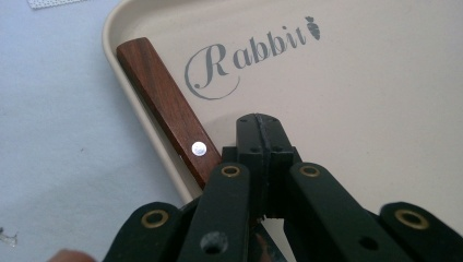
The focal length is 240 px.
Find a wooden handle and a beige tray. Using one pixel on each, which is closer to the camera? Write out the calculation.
Wooden handle: pixel (149, 74), depth ≈ 10.4 cm
Beige tray: pixel (360, 90), depth ≈ 14.3 cm
Depths: 10.4 < 14.3
Closer: wooden handle
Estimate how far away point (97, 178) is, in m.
0.097
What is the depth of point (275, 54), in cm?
14.0
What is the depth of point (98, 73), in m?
0.115
